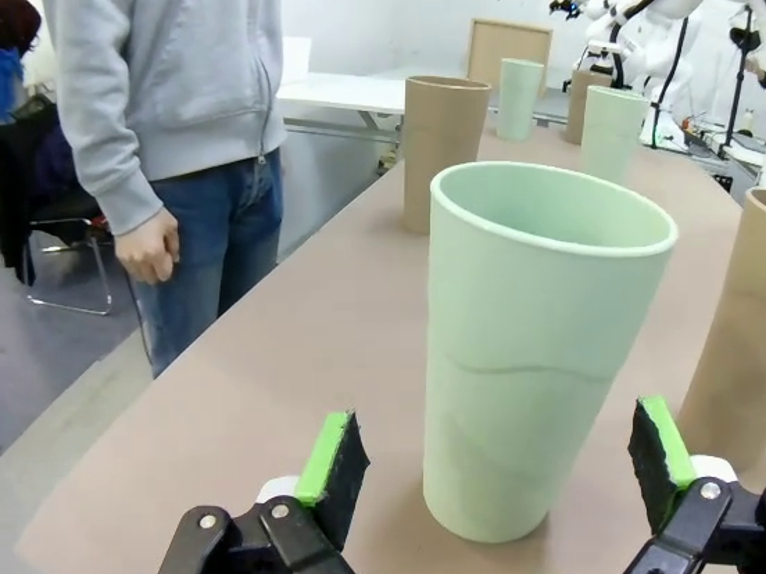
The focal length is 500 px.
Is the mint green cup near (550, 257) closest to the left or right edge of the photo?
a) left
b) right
b)
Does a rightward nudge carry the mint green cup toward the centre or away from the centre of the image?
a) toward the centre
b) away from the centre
b)
